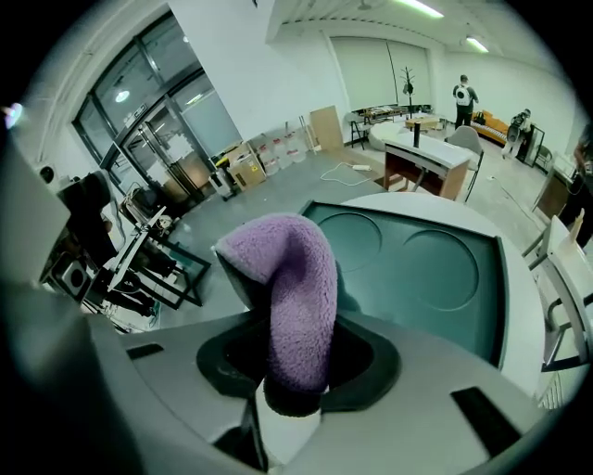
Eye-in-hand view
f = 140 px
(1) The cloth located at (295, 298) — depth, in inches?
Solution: I'd estimate 2.9in.
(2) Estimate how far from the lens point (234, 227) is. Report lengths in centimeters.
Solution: Somewhere near 168.8cm.
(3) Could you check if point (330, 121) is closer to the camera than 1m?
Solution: No.
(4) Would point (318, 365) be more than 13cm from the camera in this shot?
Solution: No.
